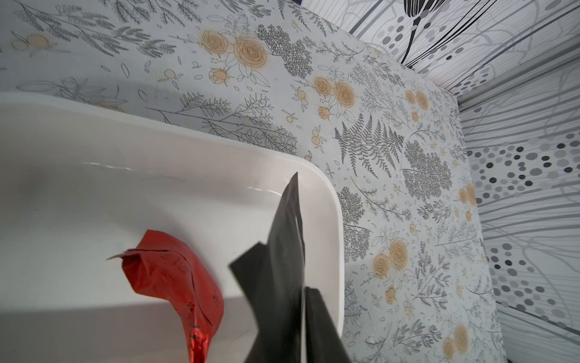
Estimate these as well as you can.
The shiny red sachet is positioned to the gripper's left.
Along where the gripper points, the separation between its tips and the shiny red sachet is twenty-five millimetres.
